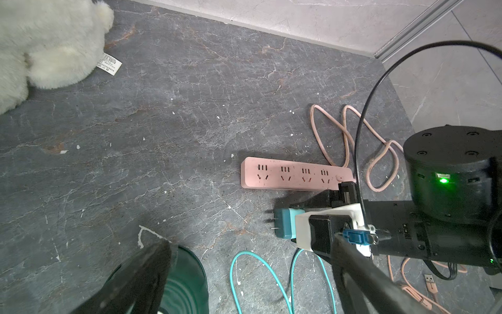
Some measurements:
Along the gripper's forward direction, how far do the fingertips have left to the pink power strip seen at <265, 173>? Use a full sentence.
The approach-axis offset between the TCP and the pink power strip seen at <265, 173> is 7 inches.
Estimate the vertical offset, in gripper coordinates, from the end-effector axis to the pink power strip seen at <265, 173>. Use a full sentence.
The gripper's vertical error to the pink power strip seen at <265, 173>, expressed in its own frame, is 3 inches down.
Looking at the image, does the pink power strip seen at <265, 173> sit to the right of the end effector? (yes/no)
yes
